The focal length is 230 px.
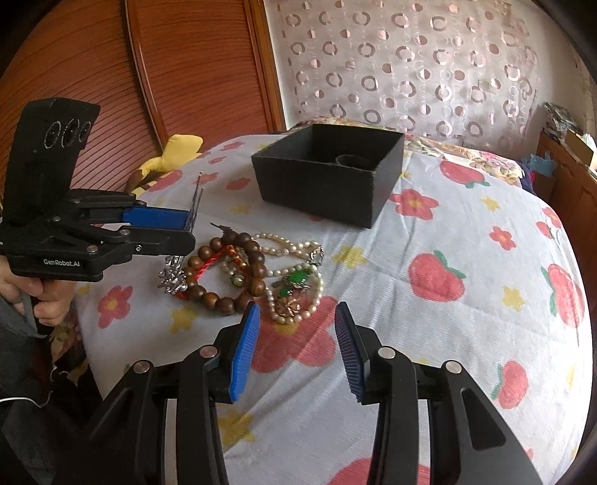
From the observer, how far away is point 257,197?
0.264m

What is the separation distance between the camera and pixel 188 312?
0.161 metres

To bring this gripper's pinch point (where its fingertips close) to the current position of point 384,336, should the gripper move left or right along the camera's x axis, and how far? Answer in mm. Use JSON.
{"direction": "right", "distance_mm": 53}

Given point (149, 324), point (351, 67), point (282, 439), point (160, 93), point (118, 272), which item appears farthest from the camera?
point (351, 67)

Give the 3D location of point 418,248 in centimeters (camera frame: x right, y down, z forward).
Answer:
(10.2, -0.3, 17.4)

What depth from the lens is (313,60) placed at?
5.051ft

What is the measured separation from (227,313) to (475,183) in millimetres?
337

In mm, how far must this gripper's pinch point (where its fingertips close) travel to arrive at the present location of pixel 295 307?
21

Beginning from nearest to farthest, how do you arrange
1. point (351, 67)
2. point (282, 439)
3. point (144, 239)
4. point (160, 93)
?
point (282, 439) < point (144, 239) < point (160, 93) < point (351, 67)

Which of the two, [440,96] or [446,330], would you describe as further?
[440,96]

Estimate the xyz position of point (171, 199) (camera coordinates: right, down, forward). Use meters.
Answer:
(-0.192, -0.079, 0.307)

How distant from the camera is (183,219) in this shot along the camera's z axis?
170mm

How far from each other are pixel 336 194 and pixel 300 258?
0.205 feet

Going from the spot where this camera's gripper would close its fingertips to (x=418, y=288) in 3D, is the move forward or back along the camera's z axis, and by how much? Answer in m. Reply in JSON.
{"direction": "forward", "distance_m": 0.019}

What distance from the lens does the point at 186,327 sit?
151 millimetres

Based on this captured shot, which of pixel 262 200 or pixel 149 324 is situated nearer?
pixel 149 324

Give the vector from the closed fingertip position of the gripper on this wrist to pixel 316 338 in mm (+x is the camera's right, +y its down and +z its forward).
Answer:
(11, 18, 7)

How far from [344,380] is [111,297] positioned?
235mm

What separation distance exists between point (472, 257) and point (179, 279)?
0.239 meters

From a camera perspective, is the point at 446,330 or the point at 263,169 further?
the point at 263,169

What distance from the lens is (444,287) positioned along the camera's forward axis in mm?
144

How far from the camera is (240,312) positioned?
0.156 meters

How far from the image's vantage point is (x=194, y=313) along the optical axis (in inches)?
6.31

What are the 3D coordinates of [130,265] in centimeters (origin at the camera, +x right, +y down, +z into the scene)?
(-19.2, 1.5, 21.4)

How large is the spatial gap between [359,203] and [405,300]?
0.086 metres

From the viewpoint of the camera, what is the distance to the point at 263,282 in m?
0.160
